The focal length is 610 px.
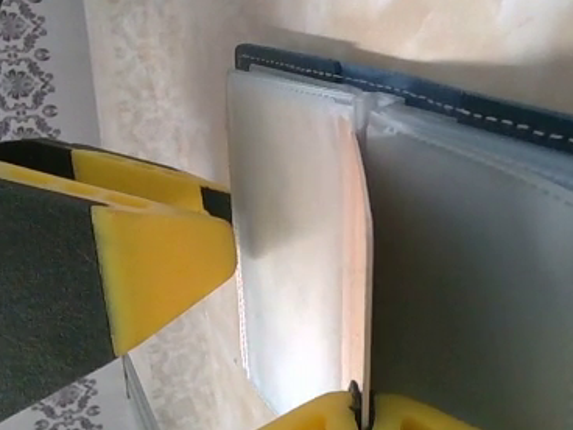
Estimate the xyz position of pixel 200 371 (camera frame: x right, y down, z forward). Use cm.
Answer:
(-4.6, 8.5, 34.3)

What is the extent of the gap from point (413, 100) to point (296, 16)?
6.0 centimetres

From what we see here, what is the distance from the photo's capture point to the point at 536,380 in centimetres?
7.8

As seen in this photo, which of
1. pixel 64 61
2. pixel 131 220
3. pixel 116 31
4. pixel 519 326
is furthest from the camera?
pixel 64 61

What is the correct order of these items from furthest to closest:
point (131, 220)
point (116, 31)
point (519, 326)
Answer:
point (116, 31)
point (131, 220)
point (519, 326)

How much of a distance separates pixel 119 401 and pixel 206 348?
1.665 ft

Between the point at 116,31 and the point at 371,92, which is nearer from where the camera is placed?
the point at 371,92

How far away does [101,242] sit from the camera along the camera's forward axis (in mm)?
143

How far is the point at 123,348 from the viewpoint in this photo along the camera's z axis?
148 mm

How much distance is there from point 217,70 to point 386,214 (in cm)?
14.1

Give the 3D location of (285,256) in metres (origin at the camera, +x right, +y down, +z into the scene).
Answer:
(0.000, 0.010, 0.155)

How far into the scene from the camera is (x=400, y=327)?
10.9 centimetres

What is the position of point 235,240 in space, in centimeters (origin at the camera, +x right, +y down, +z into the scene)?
(-1.5, 0.8, 18.6)

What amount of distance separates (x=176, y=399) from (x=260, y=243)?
0.969 feet

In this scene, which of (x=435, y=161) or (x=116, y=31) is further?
(x=116, y=31)

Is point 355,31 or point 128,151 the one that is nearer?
point 355,31

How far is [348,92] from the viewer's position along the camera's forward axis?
0.122 m

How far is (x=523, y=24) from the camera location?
0.275ft

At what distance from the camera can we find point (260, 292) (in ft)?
0.566

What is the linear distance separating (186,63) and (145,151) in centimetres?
14.5

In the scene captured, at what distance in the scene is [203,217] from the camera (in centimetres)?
16.0

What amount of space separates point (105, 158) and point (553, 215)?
0.175 m

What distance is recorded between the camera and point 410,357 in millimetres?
107
